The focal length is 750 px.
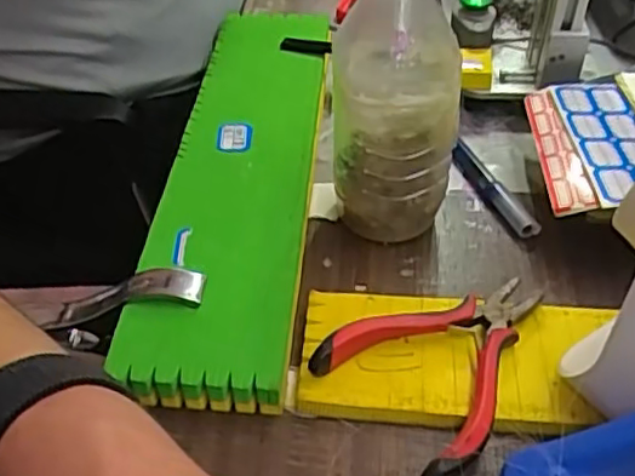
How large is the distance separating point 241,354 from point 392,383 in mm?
68

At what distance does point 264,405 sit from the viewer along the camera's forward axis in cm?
33.0

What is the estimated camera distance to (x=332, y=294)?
1.222ft

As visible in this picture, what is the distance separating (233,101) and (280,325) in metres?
0.19

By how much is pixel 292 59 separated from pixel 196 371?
0.887ft

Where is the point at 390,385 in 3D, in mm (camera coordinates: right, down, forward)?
(33, 66, 335)

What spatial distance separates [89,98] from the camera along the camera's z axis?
622mm

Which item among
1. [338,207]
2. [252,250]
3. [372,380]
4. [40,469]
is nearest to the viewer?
[40,469]

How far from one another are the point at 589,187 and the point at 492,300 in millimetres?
95

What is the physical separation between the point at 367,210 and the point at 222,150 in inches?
4.10

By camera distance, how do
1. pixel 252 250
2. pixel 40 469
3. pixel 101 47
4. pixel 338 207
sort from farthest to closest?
pixel 101 47
pixel 338 207
pixel 252 250
pixel 40 469

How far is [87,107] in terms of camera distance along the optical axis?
615 millimetres

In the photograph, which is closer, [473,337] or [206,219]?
[473,337]

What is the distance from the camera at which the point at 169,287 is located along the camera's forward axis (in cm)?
35.3

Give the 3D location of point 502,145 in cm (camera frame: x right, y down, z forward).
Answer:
(11.7, -5.8, 47.6)

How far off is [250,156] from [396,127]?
0.12 metres

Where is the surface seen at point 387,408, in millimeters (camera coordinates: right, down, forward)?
(30, 75, 329)

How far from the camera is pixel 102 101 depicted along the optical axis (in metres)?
0.62

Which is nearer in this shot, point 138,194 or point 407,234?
point 407,234

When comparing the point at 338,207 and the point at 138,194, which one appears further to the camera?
the point at 138,194

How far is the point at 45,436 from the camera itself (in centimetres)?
18.6

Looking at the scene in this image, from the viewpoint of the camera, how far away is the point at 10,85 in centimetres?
64.1

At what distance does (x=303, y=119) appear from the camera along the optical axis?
0.46 m
